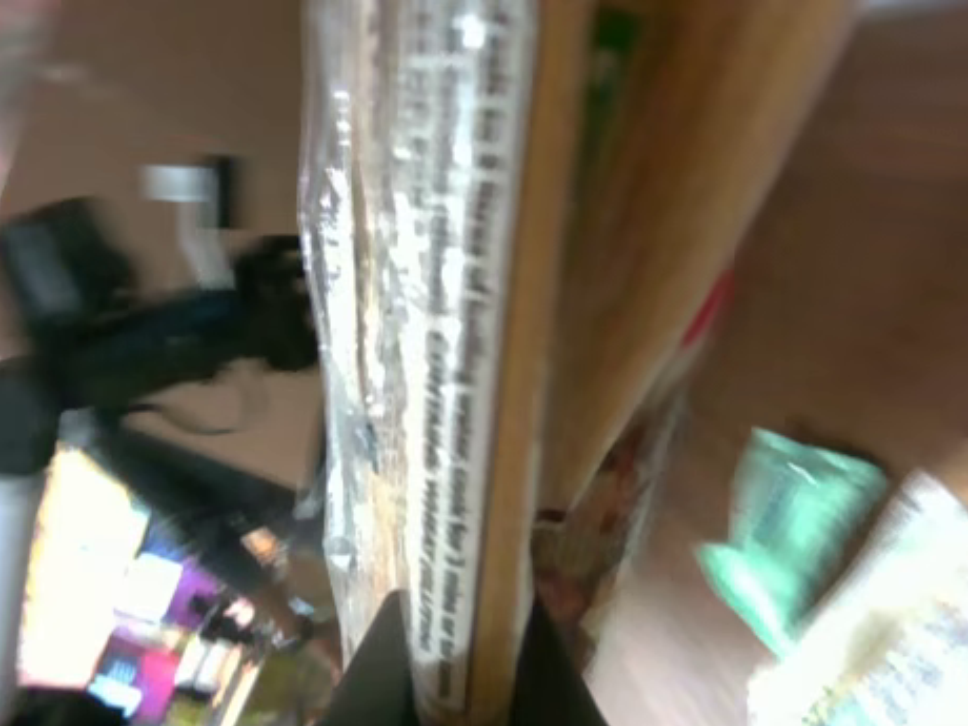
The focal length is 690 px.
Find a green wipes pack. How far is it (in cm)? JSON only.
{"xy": [809, 491], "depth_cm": 44.5}
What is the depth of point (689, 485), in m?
0.599
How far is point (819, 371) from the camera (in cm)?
51.6
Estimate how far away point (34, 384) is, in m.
0.399
